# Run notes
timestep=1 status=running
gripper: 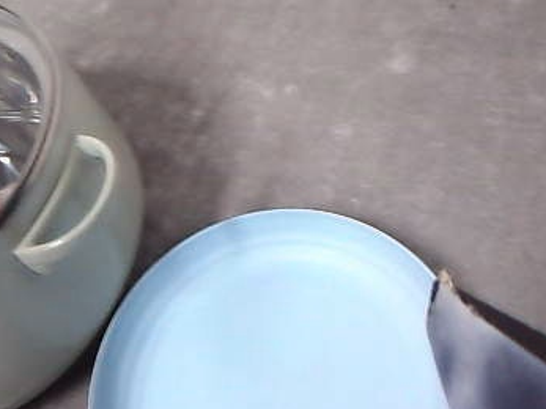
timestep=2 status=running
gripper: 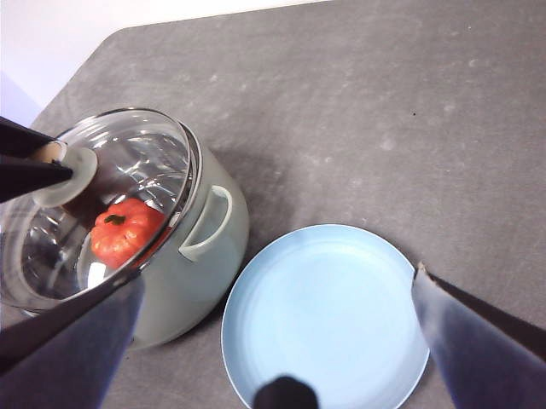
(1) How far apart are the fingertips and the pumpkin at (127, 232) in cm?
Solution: About 30.3cm from the pumpkin at (127, 232).
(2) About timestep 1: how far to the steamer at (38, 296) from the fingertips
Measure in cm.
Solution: It's 24.3cm.
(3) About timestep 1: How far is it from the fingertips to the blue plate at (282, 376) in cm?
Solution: About 27.0cm from the blue plate at (282, 376).
